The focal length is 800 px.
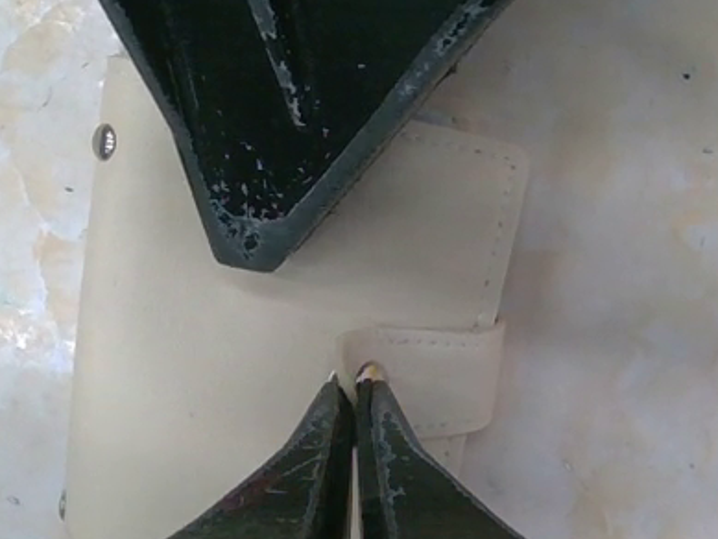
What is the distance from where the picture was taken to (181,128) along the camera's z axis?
12.6 centimetres

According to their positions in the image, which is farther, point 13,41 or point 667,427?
point 667,427

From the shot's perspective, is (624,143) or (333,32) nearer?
(333,32)

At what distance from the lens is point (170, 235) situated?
152mm

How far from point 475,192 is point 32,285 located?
9.1 centimetres

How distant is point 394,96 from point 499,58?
0.222 feet

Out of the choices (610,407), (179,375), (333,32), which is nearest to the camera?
(333,32)

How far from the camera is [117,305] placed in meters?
0.15

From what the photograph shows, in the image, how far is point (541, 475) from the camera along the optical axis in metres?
0.18

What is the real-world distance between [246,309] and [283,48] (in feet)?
0.20

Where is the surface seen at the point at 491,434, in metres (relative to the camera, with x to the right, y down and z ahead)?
(0.030, 0.037, 0.175)

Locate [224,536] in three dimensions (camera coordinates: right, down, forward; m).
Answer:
(-0.013, 0.026, 0.078)

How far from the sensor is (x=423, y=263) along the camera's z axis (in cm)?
15.7

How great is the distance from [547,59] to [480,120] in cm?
1.9

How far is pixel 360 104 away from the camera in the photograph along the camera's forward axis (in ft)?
0.36

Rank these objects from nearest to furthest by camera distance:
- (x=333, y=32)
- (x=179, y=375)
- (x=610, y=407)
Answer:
1. (x=333, y=32)
2. (x=179, y=375)
3. (x=610, y=407)

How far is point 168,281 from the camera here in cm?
15.3

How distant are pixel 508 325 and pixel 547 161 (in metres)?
0.04

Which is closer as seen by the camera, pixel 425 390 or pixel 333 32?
pixel 333 32

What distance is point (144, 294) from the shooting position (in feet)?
0.50

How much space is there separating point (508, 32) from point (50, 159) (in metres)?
0.10

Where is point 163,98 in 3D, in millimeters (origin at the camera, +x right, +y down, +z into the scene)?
(-29, -26, 122)

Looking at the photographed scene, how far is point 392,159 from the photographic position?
0.15 metres
